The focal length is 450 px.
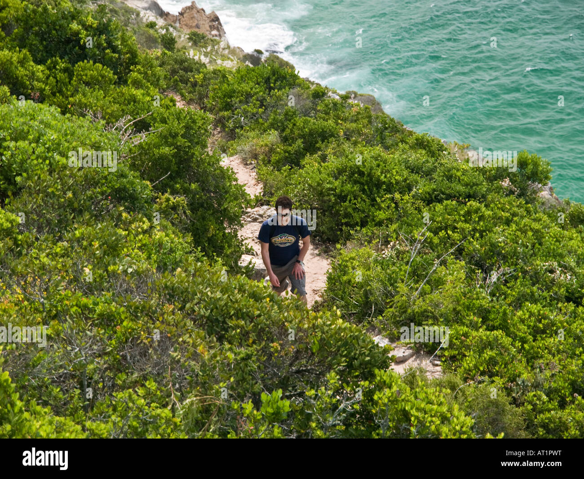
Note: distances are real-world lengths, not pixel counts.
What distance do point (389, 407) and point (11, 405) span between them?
334 cm

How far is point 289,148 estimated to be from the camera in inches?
544

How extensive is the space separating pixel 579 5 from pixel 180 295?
4806 centimetres

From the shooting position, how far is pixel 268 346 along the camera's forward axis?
4.89m

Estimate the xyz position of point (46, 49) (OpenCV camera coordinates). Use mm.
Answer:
(-6349, -4905, 11711)

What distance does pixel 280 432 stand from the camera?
3871 mm

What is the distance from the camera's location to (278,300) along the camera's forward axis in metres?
5.51

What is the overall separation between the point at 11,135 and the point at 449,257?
8.01 metres

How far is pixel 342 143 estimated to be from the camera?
46.0 feet

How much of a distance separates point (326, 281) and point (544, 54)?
35088 millimetres

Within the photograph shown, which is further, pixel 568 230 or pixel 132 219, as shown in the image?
pixel 568 230

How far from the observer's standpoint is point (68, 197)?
21.6ft

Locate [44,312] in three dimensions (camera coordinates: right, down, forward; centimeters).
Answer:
(-270, 79, 495)

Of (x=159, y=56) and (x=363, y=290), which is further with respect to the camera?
(x=159, y=56)

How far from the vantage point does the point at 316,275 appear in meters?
10.1

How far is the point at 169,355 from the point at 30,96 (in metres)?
8.90

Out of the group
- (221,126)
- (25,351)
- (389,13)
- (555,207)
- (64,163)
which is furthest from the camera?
(389,13)

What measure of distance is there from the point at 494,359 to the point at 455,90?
30458 millimetres

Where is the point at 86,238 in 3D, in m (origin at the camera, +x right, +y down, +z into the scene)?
(-2.73, -0.01, 6.00)

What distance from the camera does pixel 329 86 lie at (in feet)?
111

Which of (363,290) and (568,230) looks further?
(568,230)

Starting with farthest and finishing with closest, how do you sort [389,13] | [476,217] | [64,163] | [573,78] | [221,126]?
[389,13]
[573,78]
[221,126]
[476,217]
[64,163]

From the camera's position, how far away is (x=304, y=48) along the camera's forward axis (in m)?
40.1
